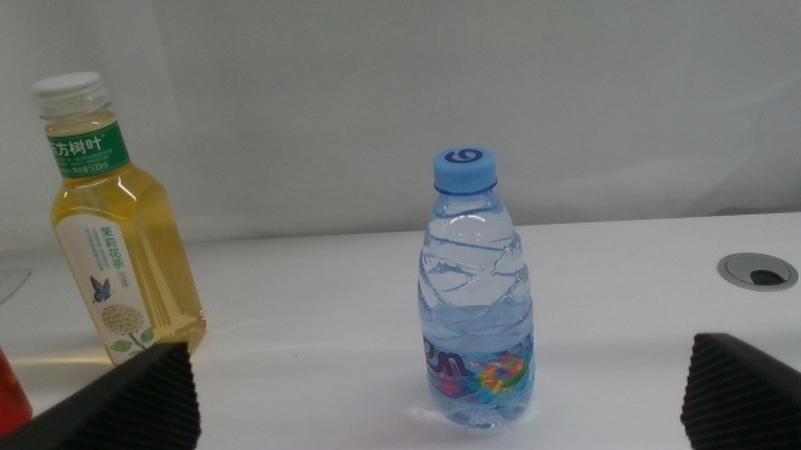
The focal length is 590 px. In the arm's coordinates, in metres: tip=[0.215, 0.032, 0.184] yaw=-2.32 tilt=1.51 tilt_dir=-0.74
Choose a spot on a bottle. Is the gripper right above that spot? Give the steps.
Bottle: pixel (112, 221)
Spot straight below the gripper: below the image
Error right in the image ~ -0.205 m
Error up in the image ~ 0.244 m
Image right, in the arm's axes = (cos(yaw), sin(yaw)) = (cos(-2.32), sin(-2.32)) = (-0.681, -0.732)
Image up, in the arm's axes = (-sin(yaw), cos(yaw)) = (0.732, -0.681)
Move = error right * image right + error up * image up = -0.205 * (-0.681, -0.732) + 0.244 * (0.732, -0.681) = (0.318, -0.016) m
New position = tip + move = (0.215, 0.032) + (0.318, -0.016) = (0.533, 0.016) m
Length of the move = sqrt(0.318**2 + (-0.016)**2) = 0.318 m
Lined up (within 0.02 m)? 0.318 >= 0.02, so no
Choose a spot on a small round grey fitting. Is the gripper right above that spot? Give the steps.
Small round grey fitting: pixel (758, 273)
Spot straight below the gripper: below the image
Error right in the image ~ 0.247 m
Error up in the image ~ 0.326 m
Image right, in the arm's axes = (cos(yaw), sin(yaw)) = (cos(-2.32), sin(-2.32)) = (-0.681, -0.732)
Image up, in the arm's axes = (-sin(yaw), cos(yaw)) = (0.732, -0.681)
Move = error right * image right + error up * image up = 0.247 * (-0.681, -0.732) + 0.326 * (0.732, -0.681) = (0.070, -0.403) m
New position = tip + move = (0.215, 0.032) + (0.070, -0.403) = (0.285, -0.371) m
Length of the move = sqrt(0.070**2 + (-0.403)**2) = 0.409 m
Lined up (within 0.02 m)? 0.409 >= 0.02, so no
